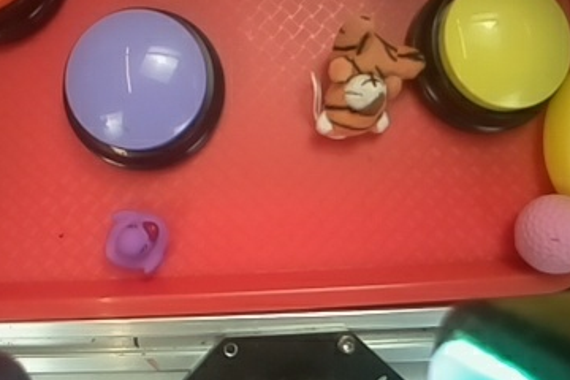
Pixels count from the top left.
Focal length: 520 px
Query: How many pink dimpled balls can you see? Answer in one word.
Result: One
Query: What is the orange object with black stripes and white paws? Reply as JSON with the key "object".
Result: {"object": "toy tiger"}
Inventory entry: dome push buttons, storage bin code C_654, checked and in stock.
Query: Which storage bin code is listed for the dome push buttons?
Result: C_654
Query: need width of the purple button at x=143, y=83
Reply in plain English.
Result: 7.9 centimetres or so.
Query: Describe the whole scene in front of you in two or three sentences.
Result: I see a red textured surface with a raised edge, holding a purple dome button, a yellow dome button, an orange striped toy tiger, a small purple toy and a pink dimpled ball. Below the red edge there is a metal rail with a black bracket, and a dark object with a green glow is at the bottom right.
